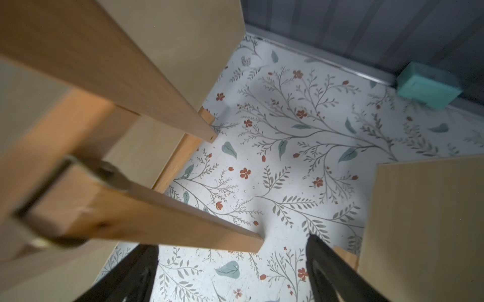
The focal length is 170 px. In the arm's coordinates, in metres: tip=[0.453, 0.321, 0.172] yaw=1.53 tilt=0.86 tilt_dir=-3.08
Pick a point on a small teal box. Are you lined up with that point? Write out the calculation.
Small teal box: at (426, 84)
Where the gripper would land if it went straight down: (248, 231)
Gap right in the image ≈ 0.253 m
Gap up in the image ≈ 0.179 m
Image right, in the arm's axes = (cos(yaw), sin(yaw)) = (cos(1.53), sin(1.53)) = (0.041, 0.999)
Image up, in the arm's axes = (-sin(yaw), cos(yaw)) = (-0.999, 0.041)
Move = gap right · image right + gap up · image up = 0.253 · (0.041, 0.999) + 0.179 · (-0.999, 0.041) = (-0.168, 0.260) m
Target = tip + move = (0.453, 0.321) + (-0.168, 0.260) = (0.285, 0.581) m
Distance to move = √((-0.168)² + 0.260²) = 0.310 m
Lined up (within 0.02 m)? 0.310 ≥ 0.02, so no
